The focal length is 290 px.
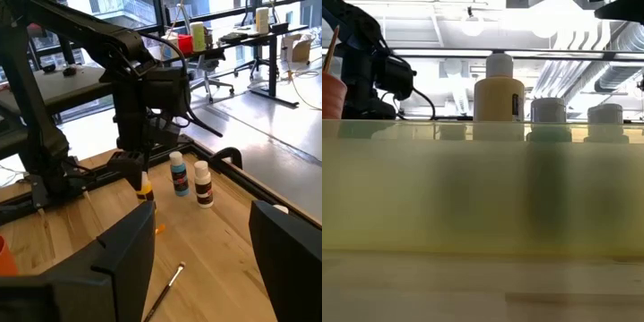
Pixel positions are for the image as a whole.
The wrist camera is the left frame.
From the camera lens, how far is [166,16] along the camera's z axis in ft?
11.602

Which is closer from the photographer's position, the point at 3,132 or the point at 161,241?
the point at 161,241

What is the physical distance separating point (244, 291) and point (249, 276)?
28 millimetres

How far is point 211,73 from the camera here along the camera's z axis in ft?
13.021

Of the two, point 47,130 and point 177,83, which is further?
point 47,130

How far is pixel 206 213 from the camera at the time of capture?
0.590 metres

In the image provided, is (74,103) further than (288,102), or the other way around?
(288,102)

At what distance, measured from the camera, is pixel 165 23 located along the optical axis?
3.558 m

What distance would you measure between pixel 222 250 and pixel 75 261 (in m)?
0.475

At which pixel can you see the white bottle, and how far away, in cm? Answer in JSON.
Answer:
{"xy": [202, 183], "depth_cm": 57.4}

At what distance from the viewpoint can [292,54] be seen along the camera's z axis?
13.384ft

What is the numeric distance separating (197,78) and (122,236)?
3.944m

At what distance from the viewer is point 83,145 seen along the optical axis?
9.814ft

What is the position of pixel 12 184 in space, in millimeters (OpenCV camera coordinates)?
(-415, 64, 838)

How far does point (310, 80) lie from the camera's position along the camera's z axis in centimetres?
360.9

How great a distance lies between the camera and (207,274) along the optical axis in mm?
465

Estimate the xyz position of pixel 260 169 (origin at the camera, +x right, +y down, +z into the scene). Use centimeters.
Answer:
(76.6, 6.5, 217.1)

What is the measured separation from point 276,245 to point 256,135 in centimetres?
272.0
